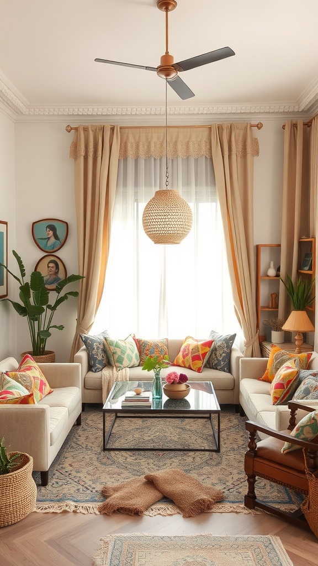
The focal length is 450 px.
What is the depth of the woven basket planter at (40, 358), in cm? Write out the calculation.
Endpoints: (21, 357), (55, 356)
Real size ≈ 38.4 cm
Size in the image = √((55 − 21)² + (357 − 356)²) = 34 px
Depth = focal length × real size ÷ size in the image = 450 × 38.4 ÷ 34 = 508.2 cm
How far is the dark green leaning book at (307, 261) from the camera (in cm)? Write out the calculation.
Endpoints: (307, 252), (306, 271)
Real size ≈ 20.7 cm
Size in the image = √((307 − 306)² + (271 − 252)²) = 19 px
Depth = focal length × real size ÷ size in the image = 450 × 20.7 ÷ 19 = 490.3 cm
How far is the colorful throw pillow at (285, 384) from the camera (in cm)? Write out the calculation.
Endpoints: (296, 358), (274, 405)
Real size ≈ 41.5 cm
Size in the image = √((296 − 274)² + (405 − 358)²) = 52 px
Depth = focal length × real size ÷ size in the image = 450 × 41.5 ÷ 52 = 359.1 cm
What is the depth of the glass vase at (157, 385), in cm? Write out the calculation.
Endpoints: (157, 370), (157, 400)
Real size ≈ 26.2 cm
Size in the image = 400 − 370 = 30 px
Depth = focal length × real size ÷ size in the image = 450 × 26.2 ÷ 30 = 393.0 cm
